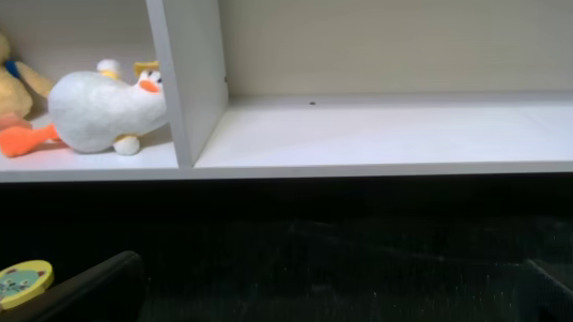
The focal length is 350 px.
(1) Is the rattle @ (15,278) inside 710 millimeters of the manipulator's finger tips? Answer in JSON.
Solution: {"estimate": true}
